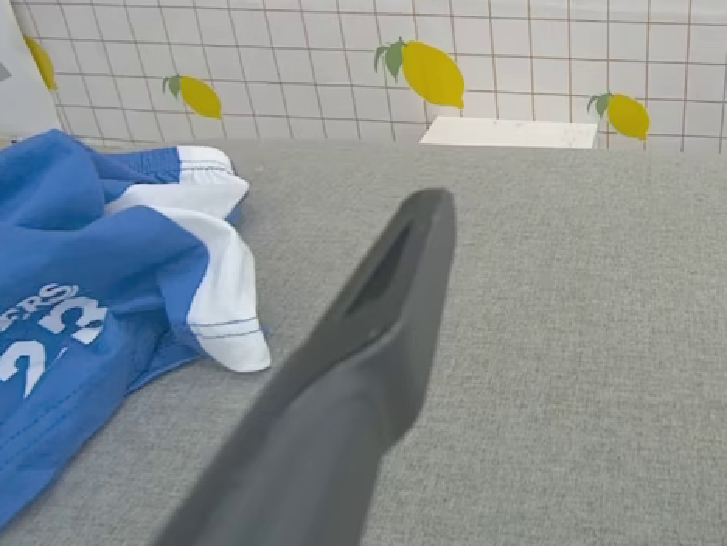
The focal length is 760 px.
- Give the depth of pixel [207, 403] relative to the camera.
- Roughly 308 millimeters
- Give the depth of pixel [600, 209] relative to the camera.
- Roughly 373 millimeters
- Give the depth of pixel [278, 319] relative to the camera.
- Roughly 339 millimeters
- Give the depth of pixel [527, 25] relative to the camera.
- Roughly 874 millimeters
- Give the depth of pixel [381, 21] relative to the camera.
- Roughly 941 millimeters
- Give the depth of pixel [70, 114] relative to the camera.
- Roughly 1187 millimeters
